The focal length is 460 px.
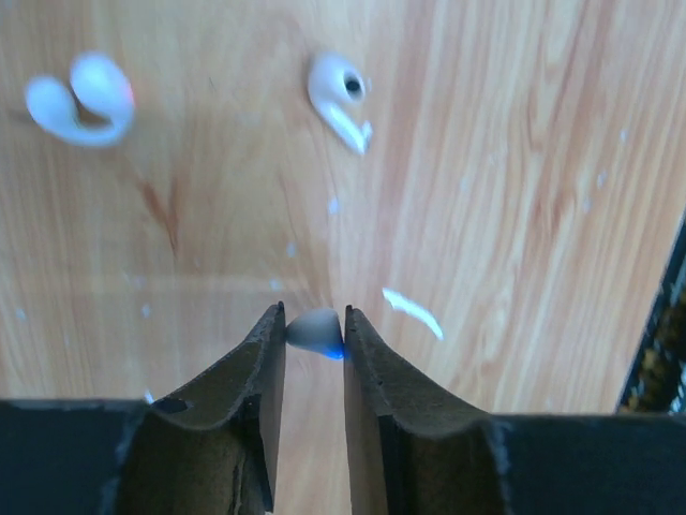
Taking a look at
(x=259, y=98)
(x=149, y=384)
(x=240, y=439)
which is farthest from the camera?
(x=149, y=384)

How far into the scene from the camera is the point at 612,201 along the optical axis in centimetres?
18.5

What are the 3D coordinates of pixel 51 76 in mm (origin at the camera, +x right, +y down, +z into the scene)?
(-83, -52, 127)

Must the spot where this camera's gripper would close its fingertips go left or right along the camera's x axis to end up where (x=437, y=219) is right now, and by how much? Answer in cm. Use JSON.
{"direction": "right", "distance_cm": 4.3}

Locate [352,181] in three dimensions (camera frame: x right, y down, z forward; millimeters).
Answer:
(3, -26, 158)

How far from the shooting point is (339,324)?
16.9cm

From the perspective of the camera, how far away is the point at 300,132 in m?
0.149

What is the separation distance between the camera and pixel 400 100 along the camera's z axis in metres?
0.152

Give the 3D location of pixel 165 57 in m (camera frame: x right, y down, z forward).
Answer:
(-0.052, -0.058, 0.132)

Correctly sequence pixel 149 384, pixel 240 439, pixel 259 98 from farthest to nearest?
pixel 149 384, pixel 259 98, pixel 240 439

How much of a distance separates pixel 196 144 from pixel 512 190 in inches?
4.43

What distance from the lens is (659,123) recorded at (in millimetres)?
177

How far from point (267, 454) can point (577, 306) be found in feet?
0.500

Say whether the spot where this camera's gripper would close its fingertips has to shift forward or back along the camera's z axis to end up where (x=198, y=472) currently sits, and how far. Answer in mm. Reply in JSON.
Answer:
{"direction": "back", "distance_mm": 100}

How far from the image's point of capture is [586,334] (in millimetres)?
206

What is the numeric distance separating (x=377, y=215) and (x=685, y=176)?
0.413ft

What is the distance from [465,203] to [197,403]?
126 mm

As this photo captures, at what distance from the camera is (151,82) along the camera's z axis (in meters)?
0.134

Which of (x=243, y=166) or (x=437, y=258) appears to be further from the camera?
(x=437, y=258)

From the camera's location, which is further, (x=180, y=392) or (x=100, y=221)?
(x=100, y=221)

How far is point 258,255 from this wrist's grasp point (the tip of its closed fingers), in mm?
30

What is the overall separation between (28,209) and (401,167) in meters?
0.120

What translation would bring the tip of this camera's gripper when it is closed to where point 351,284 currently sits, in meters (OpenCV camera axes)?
(0.012, -0.009, 0.023)

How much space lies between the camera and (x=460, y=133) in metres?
0.161

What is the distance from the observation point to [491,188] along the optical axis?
6.74 inches

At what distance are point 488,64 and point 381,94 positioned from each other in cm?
3.7

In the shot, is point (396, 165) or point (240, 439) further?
point (396, 165)
